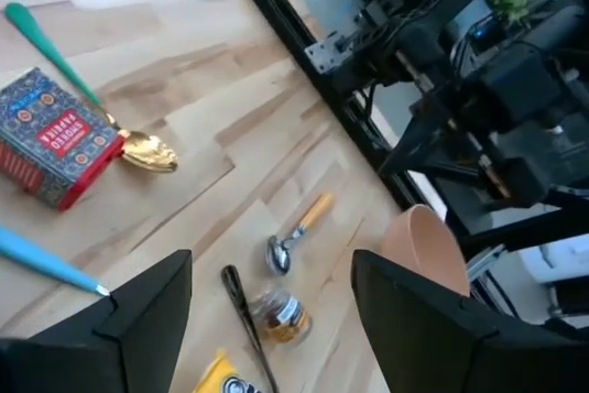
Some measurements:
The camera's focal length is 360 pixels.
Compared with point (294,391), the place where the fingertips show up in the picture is higher.
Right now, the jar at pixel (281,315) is 23 cm from the gripper tips.
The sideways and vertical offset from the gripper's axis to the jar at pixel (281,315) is 2 cm right and 15 cm down.
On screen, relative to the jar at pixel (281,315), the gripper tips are higher.
